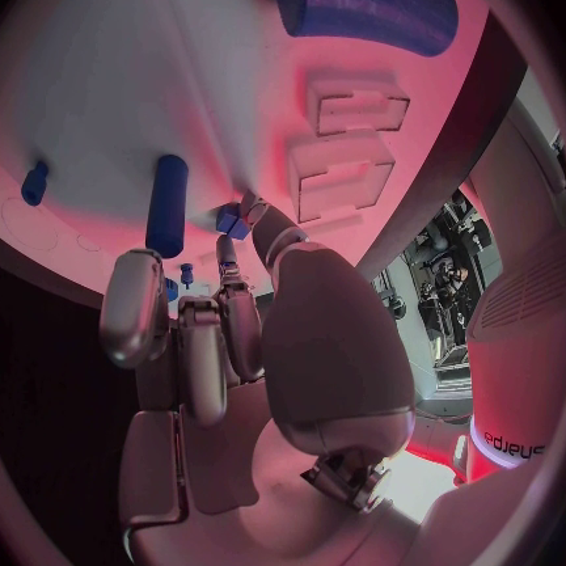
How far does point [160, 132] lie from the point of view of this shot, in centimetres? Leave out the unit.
5.3
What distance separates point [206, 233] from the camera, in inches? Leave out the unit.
5.5
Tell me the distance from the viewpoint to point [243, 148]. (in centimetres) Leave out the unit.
8.6
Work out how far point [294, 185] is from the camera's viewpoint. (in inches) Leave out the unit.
4.2
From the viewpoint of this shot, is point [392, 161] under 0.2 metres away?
yes
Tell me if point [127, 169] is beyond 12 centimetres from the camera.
no
